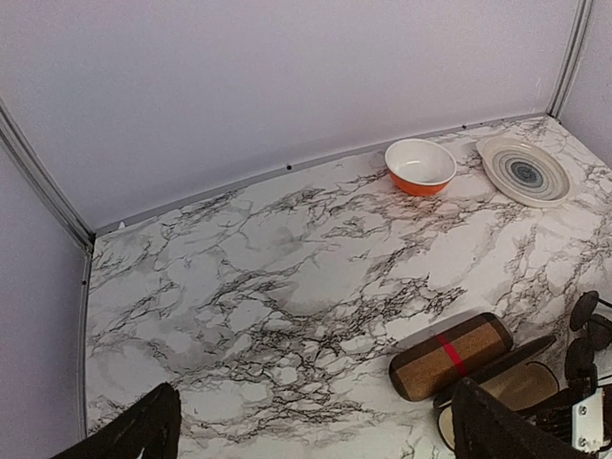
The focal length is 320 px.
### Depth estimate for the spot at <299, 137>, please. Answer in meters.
0.568m.

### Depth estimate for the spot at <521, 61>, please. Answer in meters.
0.560m.

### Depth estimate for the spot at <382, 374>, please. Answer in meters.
0.345m.

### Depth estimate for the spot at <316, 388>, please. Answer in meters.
0.342m.

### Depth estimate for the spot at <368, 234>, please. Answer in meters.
0.473m.

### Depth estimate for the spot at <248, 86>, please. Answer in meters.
0.468m.

